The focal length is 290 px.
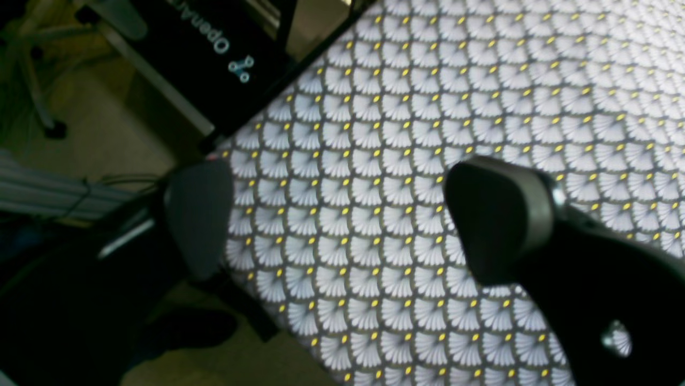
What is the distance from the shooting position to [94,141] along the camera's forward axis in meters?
1.111

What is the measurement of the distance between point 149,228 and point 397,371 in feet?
0.806

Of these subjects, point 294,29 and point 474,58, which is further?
point 294,29

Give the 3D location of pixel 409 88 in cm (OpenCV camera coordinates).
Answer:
(6.2, -10.6, 28.7)

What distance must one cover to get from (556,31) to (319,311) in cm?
36.0

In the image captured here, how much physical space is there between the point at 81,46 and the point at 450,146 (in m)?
1.615

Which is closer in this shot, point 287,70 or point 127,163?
point 287,70

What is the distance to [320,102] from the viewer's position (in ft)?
0.932

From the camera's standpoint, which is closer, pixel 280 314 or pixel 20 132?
pixel 280 314

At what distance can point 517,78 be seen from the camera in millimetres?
284

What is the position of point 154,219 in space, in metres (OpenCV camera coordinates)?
(-0.045, 0.006, 0.068)

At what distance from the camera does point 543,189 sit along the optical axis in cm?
6.2

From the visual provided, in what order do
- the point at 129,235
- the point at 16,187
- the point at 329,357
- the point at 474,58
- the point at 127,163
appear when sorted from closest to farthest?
the point at 129,235, the point at 329,357, the point at 474,58, the point at 16,187, the point at 127,163

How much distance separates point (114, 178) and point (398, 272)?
48.95 inches

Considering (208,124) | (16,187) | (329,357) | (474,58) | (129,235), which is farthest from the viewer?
(208,124)

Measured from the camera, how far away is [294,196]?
0.892 ft

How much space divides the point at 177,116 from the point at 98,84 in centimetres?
37.2

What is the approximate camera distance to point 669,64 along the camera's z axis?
286 mm

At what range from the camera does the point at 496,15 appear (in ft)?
0.969

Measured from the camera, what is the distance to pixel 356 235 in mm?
266

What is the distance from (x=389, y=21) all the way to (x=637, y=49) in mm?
253

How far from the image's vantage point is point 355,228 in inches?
10.51

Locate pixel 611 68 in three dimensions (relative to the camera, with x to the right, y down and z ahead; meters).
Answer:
(0.264, -0.126, 0.285)
